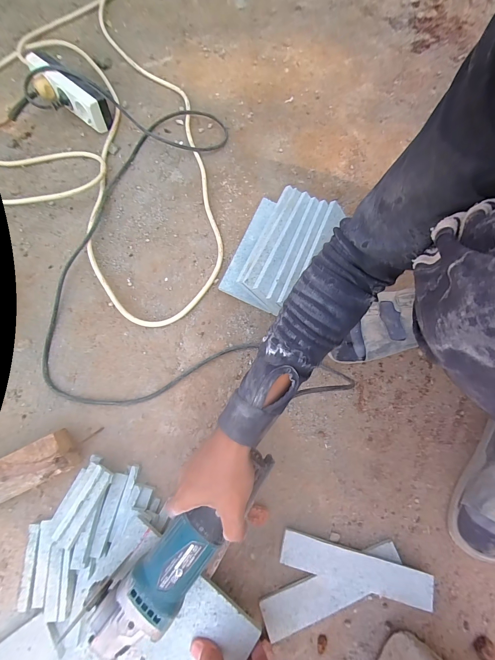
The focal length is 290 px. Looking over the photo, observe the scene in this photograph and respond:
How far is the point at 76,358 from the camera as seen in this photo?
473mm

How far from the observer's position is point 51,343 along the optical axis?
479 mm

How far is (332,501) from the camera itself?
42.3 cm

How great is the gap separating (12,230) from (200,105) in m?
0.465

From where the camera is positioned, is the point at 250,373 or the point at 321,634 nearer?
the point at 250,373

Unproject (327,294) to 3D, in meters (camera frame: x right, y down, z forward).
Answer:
(0.077, -0.035, 0.278)

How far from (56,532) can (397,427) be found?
20.05 inches

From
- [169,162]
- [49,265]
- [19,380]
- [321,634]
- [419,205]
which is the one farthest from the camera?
[169,162]

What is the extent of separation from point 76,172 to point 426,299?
0.682 metres

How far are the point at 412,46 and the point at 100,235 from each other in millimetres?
845

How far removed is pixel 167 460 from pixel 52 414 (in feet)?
0.650

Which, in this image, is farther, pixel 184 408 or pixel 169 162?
pixel 169 162

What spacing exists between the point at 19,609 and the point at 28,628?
0.026 metres

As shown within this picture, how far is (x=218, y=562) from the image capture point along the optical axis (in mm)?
370

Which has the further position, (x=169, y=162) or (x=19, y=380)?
(x=169, y=162)

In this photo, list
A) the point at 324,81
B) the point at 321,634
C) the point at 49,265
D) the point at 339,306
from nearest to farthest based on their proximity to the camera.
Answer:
the point at 339,306 < the point at 321,634 < the point at 49,265 < the point at 324,81

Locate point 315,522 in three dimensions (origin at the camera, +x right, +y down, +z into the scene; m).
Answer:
(0.098, 0.280, 0.416)

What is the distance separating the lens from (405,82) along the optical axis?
2.164 ft

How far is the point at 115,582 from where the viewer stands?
32.5 cm

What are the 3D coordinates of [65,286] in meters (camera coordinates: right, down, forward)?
(-0.325, -0.077, 0.508)

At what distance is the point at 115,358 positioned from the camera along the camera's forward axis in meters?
0.475

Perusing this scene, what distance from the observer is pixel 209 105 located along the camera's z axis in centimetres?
63.0

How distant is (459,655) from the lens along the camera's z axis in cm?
37.8
